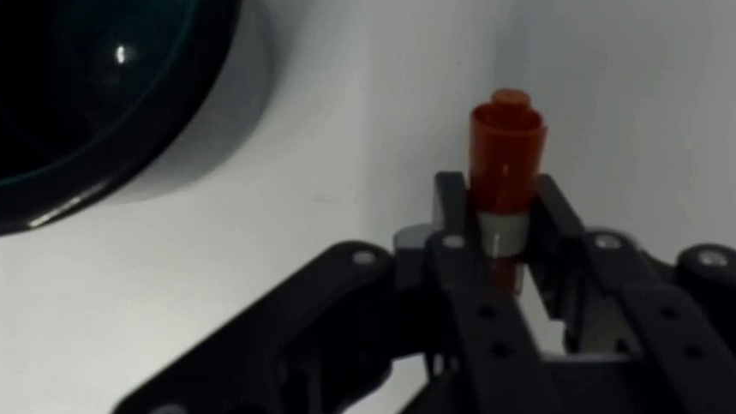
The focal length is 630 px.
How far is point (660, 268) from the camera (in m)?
0.12
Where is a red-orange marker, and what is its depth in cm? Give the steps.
Pixel: (507, 160)
Edges: (470, 183), (533, 194)
Apparent size = √((533 - 470)² + (194 - 183)²) = 64 px
Physical size ≈ 1.5 cm
Depth = focal length × physical size / apparent size = 630 × 1.5 / 64 = 14.8 cm
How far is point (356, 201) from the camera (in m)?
0.21
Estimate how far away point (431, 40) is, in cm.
22.0
